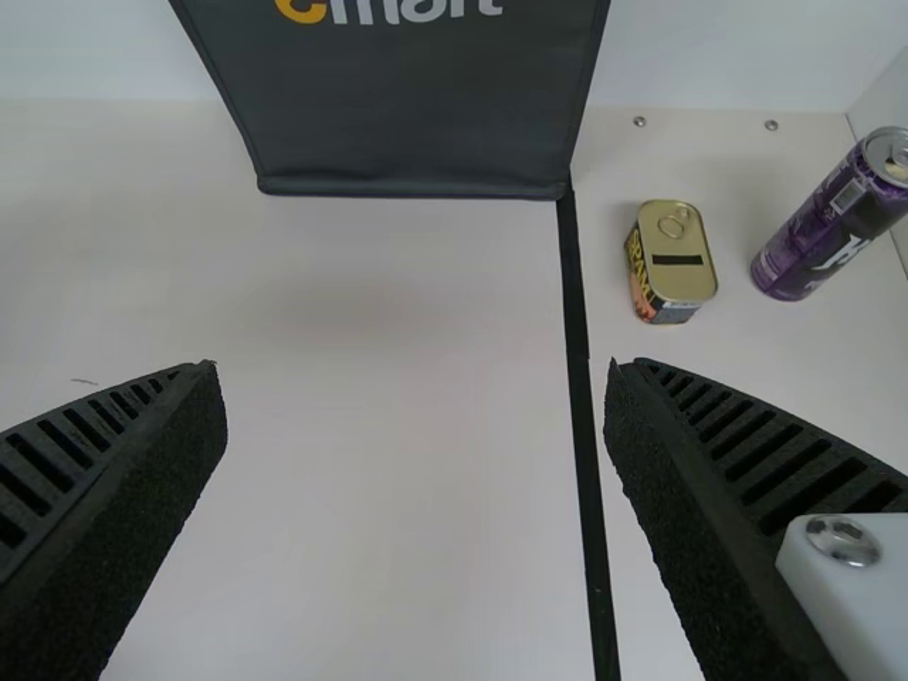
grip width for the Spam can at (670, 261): 66 millimetres
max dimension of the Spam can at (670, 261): 109 millimetres
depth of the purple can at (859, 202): 379 millimetres
